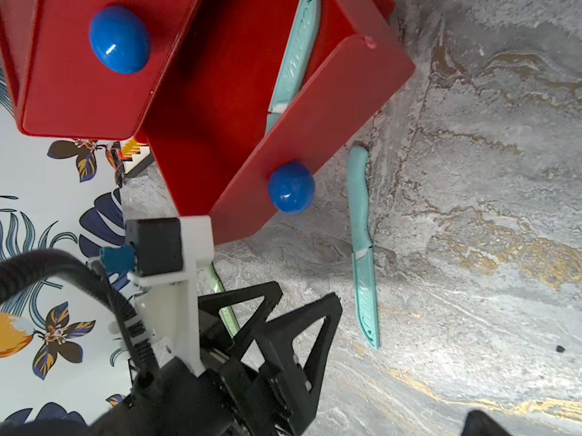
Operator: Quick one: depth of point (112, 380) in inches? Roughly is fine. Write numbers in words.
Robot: Twenty-seven inches
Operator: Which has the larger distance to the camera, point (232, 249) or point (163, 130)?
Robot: Point (232, 249)
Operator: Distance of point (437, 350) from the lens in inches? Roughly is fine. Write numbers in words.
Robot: Eleven inches
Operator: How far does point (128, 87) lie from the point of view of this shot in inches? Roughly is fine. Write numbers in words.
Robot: Nine inches
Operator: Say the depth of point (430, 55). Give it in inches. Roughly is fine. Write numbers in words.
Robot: Ten inches
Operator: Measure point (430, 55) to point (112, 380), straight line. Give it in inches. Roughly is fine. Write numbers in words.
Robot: Thirty inches
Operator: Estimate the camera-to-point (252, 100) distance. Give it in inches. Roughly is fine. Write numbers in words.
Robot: Eleven inches
